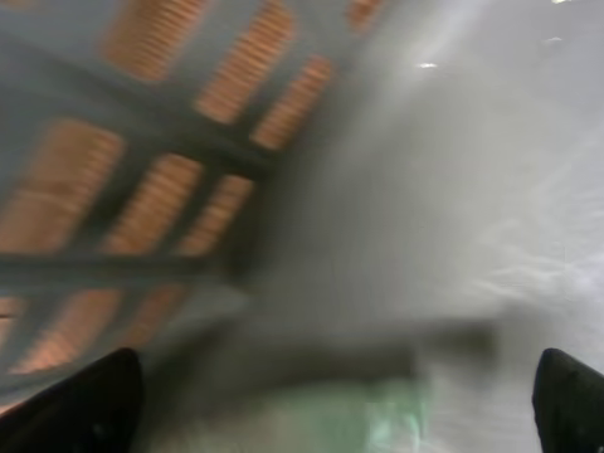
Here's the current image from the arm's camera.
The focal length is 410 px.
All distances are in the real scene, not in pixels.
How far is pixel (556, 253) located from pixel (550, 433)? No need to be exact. 5 cm
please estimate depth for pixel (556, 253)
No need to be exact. 11 cm
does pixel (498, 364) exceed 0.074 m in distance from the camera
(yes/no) yes
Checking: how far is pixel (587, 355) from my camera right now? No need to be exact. 11 cm
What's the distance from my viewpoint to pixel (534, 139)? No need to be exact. 11 cm
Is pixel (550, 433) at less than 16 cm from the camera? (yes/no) yes
